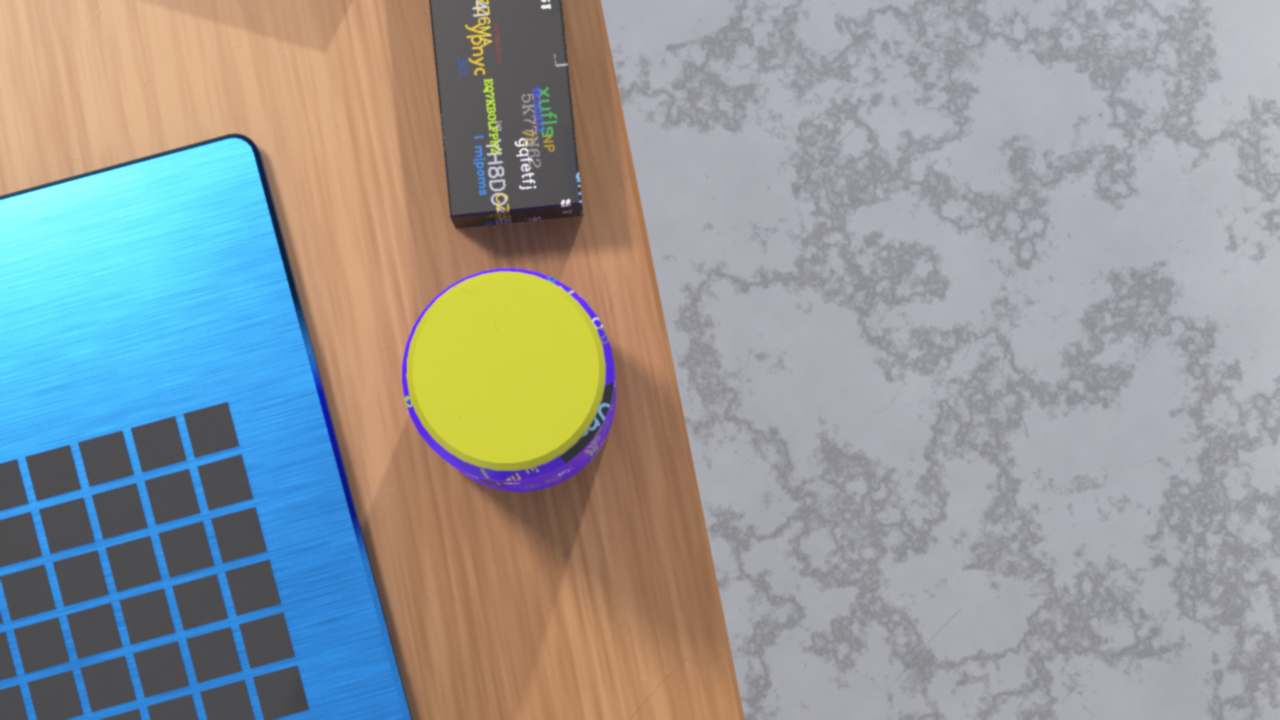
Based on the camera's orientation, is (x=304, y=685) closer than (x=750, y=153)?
Yes

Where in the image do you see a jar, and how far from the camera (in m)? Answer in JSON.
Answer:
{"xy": [510, 379], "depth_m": 1.099}

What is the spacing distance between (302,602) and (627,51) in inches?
35.33

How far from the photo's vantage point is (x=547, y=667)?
4.031 feet

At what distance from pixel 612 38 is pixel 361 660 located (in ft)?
2.97

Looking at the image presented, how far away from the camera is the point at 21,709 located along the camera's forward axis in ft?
3.98

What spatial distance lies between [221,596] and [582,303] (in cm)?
18.9

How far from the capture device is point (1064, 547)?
80.62 inches

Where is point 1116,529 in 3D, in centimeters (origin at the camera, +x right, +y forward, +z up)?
(27.9, 204.8, -9.9)

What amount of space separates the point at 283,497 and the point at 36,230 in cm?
12.8

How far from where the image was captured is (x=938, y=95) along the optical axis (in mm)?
2066

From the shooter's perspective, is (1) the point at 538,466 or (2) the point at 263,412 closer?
(1) the point at 538,466

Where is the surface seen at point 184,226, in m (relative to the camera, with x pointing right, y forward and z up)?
(-0.160, 1.228, 0.047)

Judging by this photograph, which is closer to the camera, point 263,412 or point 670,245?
point 263,412

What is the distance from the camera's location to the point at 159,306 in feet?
4.02

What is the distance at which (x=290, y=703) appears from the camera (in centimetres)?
121.5

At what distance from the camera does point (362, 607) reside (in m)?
1.22

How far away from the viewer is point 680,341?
2056 millimetres
